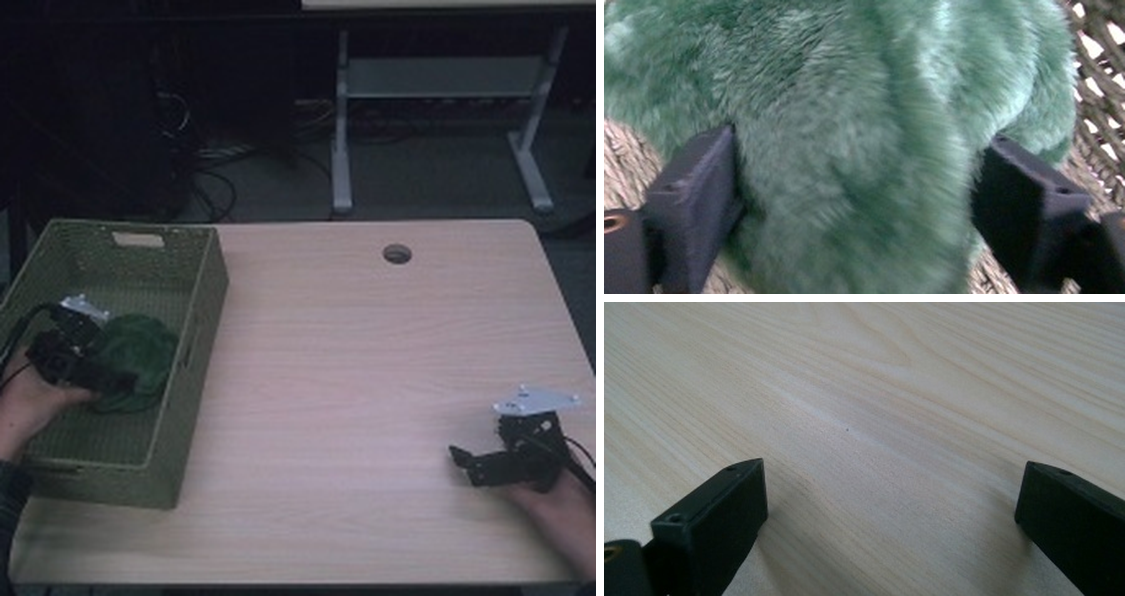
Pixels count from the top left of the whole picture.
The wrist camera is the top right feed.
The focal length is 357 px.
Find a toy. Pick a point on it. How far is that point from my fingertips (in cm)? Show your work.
Where the fingertips would meet: at (845, 151), depth ~ 11.4 cm
Toy: at (837, 119), depth ~ 8.0 cm
Forward = object depth - fingertip depth = 8.0 - 11.4 = -3.4 cm
Right of the fingertips ~ -0.5 cm
Down from the fingertips ~ -1.0 cm
Straight-line distance = sqrt(forward**2 + right**2 + down**2) = sqrt((-3.4)**2 + (-0.5)**2 + (-1.0)**2) = 3.6 cm
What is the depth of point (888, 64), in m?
0.079
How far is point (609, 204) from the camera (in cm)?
14.6
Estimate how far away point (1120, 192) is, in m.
0.146
